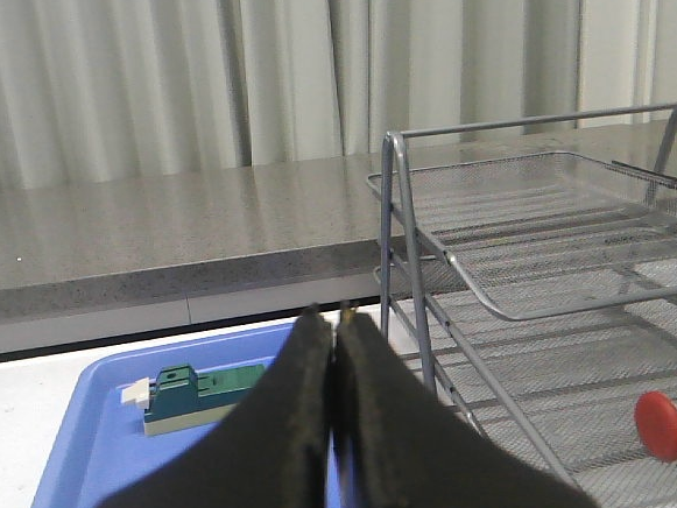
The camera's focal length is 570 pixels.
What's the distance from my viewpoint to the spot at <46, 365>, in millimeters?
It's roughly 694 millimeters from the lens.
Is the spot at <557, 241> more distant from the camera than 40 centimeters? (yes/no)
yes
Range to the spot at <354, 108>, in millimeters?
About 1243 millimeters from the camera.
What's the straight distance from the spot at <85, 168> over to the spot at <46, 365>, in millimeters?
Around 630 millimeters, point to point.
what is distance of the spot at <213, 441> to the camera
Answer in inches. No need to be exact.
That's 3 inches.
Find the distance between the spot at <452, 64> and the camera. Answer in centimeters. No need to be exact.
The spot at <452, 64> sits about 122 centimeters away.
